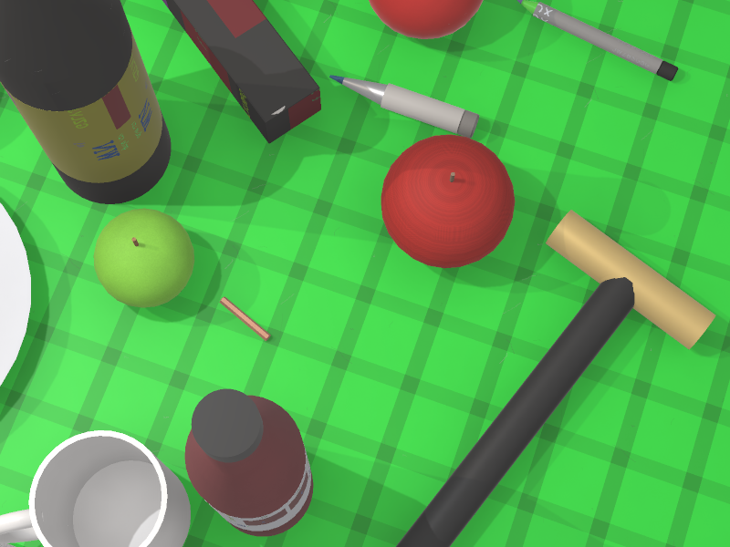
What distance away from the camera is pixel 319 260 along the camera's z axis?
82.1cm

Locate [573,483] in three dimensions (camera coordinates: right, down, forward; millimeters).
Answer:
(127, 128, 782)

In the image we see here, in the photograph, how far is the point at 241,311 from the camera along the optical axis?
2.649 ft

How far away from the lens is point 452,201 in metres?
0.753

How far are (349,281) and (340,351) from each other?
46 mm

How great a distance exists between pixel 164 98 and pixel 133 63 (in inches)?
5.82

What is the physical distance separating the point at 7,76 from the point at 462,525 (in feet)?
1.178

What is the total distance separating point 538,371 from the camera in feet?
2.556

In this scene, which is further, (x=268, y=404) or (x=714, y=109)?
(x=714, y=109)

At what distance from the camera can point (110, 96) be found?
0.695 meters

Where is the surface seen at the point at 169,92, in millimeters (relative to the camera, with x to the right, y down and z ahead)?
(-130, -120, 853)

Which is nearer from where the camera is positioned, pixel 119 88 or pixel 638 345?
pixel 119 88

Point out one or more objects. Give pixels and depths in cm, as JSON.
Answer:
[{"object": "hammer", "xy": [559, 369], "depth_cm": 77.5}, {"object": "pen", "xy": [600, 39], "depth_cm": 85.4}]

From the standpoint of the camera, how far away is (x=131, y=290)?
768 mm

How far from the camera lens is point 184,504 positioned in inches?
29.58

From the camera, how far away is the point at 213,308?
31.94 inches

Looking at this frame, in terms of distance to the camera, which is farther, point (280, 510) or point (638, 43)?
point (638, 43)

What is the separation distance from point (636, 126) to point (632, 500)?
244 millimetres
